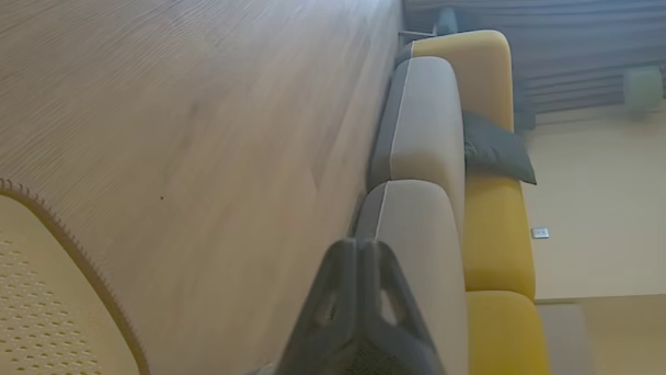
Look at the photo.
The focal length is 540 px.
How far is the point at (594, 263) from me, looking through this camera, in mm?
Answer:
2627
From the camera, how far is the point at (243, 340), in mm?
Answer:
1051
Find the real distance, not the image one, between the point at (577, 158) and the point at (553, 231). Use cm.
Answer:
75.8
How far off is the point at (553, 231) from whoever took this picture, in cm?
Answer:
289.3
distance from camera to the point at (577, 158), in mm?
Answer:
3389
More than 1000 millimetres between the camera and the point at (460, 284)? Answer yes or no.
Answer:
Yes
